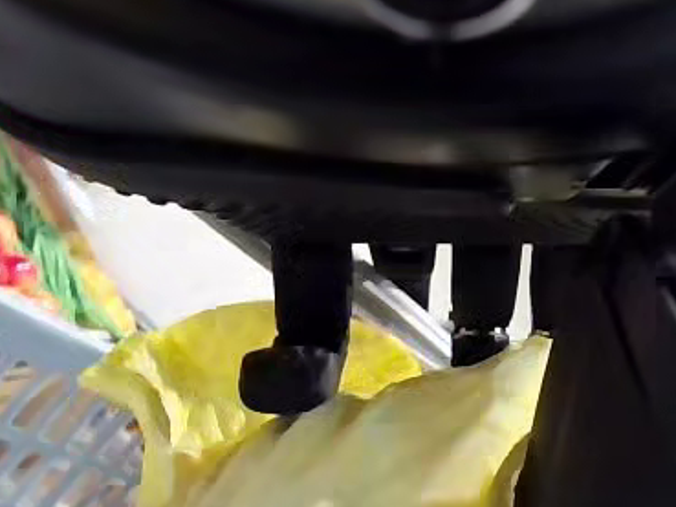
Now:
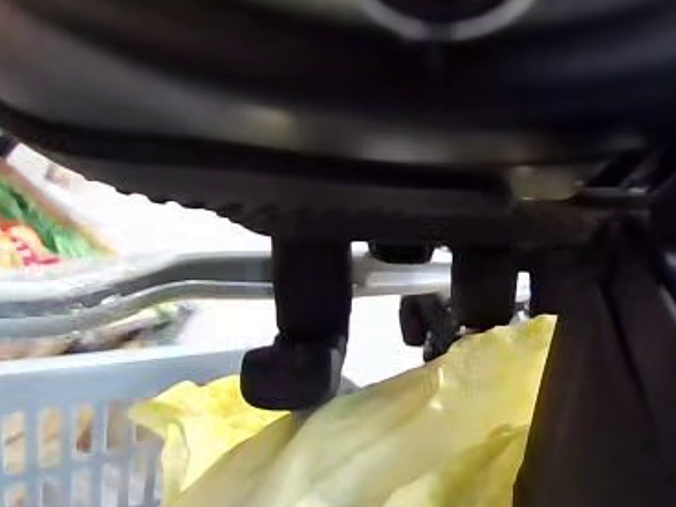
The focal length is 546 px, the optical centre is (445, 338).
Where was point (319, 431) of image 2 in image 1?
moved
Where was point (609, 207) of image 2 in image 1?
on the gripper
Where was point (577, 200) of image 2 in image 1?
on the gripper
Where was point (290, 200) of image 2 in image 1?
on the gripper
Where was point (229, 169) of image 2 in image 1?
on the gripper
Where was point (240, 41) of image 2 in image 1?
on the gripper
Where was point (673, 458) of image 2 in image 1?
on the gripper
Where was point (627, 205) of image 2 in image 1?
on the gripper
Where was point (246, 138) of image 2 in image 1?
on the gripper
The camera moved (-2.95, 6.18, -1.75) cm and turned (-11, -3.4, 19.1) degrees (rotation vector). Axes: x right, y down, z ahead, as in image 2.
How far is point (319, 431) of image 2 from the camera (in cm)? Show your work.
Same point in image 1: it moved, so can't triangulate
Depth ~ 11.4 cm
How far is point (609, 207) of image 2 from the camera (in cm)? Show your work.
Same point in image 1: it moves with the camera, so can't triangulate
Depth ~ 6.2 cm
